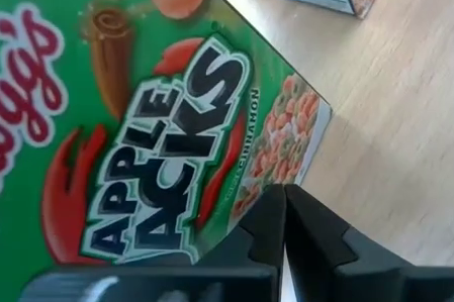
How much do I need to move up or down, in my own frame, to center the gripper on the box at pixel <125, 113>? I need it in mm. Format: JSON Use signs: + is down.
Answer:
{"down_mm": -39}
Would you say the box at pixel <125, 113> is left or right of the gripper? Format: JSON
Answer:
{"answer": "left"}
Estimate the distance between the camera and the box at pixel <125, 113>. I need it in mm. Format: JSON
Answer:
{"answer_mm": 62}
